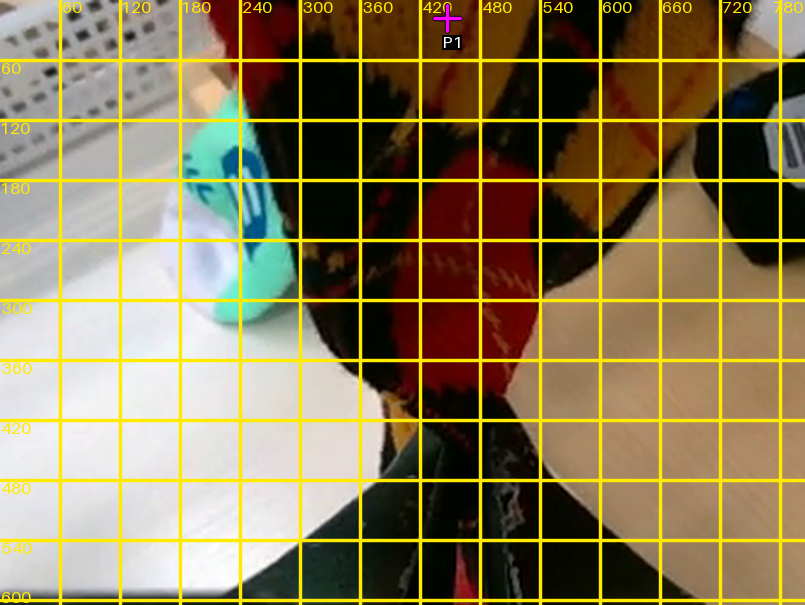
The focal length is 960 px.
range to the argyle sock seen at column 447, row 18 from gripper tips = 3.3 inches
